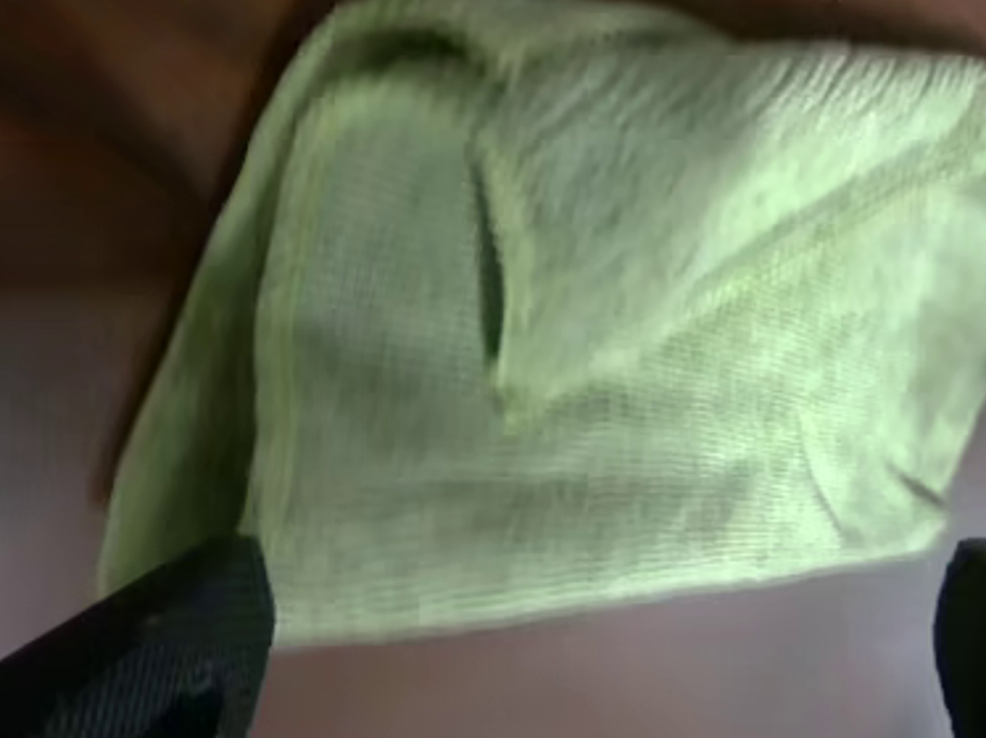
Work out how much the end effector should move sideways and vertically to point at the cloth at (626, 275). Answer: For the TCP to aim directly at the cloth at (626, 275), the required in-plane correction is 0.6 centimeters to the right and 1.6 centimeters up.
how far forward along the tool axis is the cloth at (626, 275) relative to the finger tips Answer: For the fingertips to be even with the cloth at (626, 275), the arm must advance 4.5 centimeters.
